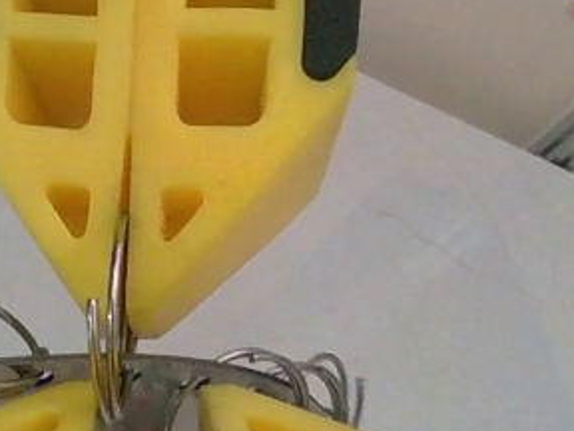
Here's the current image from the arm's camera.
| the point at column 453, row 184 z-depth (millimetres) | 667 |
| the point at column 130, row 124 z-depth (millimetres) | 87 |
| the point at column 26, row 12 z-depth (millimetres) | 86 |
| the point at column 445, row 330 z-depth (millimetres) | 527 |
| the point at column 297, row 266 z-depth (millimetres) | 478 |
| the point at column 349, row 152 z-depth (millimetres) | 603 |
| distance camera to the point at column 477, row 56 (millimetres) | 802 |
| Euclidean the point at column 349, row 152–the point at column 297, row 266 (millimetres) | 153 |
